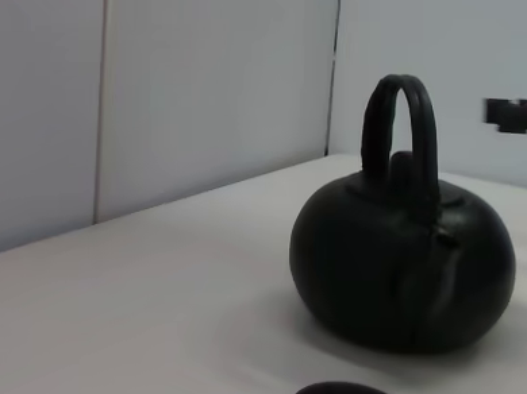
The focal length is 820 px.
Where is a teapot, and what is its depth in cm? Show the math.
Pixel: (402, 266)
Endpoints: (296, 287), (464, 189)
Apparent span = √((464 - 296)² + (287 - 189)²) = 194 px
Real span ≈ 11.6 cm
Distance from the camera = focal length × real span / apparent span = 820 × 11.6 / 194 = 49.0 cm
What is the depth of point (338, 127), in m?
1.021
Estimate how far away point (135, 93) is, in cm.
70.5
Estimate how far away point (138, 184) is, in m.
0.725
